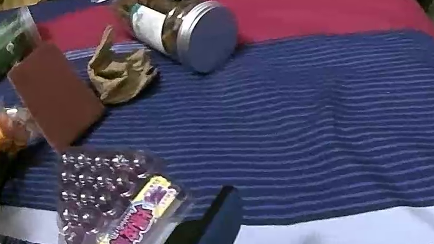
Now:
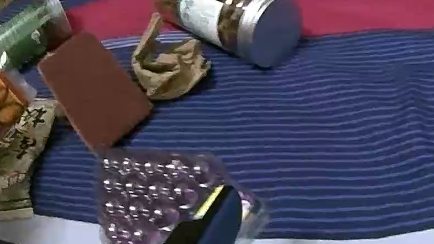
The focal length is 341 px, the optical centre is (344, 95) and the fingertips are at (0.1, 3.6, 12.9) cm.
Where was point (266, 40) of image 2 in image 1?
[202, 47]
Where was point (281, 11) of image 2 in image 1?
[217, 21]
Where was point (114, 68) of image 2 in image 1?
[72, 76]
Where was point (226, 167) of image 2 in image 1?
[163, 161]
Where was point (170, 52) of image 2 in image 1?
[122, 61]
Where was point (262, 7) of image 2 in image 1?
[196, 18]
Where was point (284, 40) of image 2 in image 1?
[220, 48]
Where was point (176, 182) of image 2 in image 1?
[118, 173]
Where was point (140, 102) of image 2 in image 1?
[95, 106]
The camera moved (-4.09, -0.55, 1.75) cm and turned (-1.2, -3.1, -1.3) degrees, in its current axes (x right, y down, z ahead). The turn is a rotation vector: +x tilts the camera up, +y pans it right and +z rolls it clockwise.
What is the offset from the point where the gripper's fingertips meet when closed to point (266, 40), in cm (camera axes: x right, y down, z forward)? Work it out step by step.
Match in image 1: (202, 47)
Lens distortion: too large to triangulate
Depth by eye: about 23.4 cm
Right of the camera: about -5.5 cm
Down from the camera: about -3.9 cm
Offset = (right, down, depth) - fingertips = (-5.5, -3.9, 23.4) - (0.1, 3.6, 12.9) = (-5.6, -7.5, 10.5) cm
Between the fingers? no
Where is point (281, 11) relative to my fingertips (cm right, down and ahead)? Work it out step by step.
Match in image 1: (217, 21)
Lens distortion: too large to triangulate
Depth by eye: about 23.6 cm
Right of the camera: about -4.5 cm
Down from the camera: about -6.0 cm
Offset = (right, down, depth) - fingertips = (-4.5, -6.0, 23.6) - (0.1, 3.6, 12.9) = (-4.6, -9.6, 10.7) cm
Between the fingers? no
